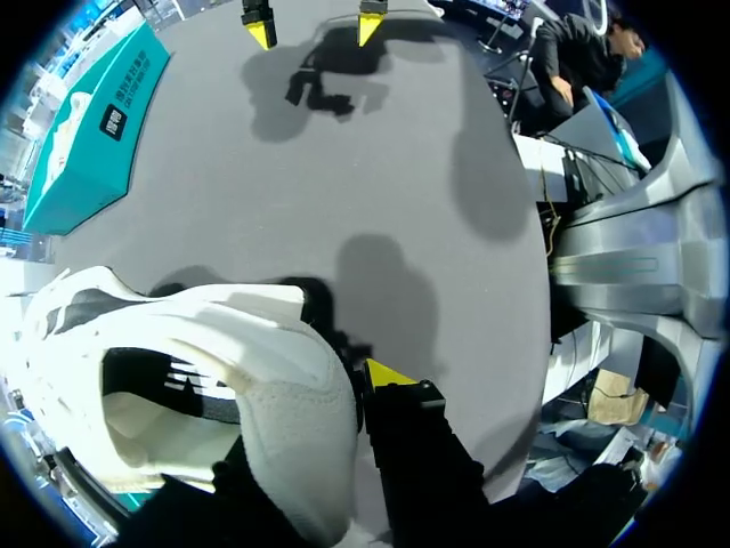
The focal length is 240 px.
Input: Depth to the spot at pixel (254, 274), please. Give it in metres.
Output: 0.246 m
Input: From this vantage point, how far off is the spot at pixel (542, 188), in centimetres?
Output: 50.7 cm
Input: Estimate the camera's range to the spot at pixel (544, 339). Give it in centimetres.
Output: 26.8 cm
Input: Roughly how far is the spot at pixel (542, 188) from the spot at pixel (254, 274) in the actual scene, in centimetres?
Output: 73.0 cm
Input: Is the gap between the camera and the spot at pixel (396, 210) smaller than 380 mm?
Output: Yes
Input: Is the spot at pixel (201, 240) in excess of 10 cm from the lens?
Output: Yes
